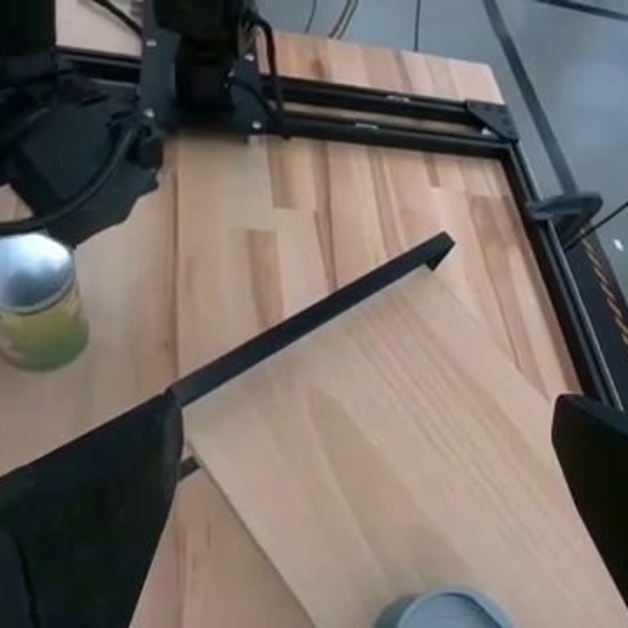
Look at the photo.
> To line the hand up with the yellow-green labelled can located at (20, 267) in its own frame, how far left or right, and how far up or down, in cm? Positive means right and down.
-20.7, 4.2
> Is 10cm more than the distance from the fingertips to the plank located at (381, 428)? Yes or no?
no
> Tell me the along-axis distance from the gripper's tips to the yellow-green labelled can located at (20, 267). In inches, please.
10.0
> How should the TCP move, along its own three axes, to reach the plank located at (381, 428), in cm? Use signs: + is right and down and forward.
2.1, 11.5, 18.1
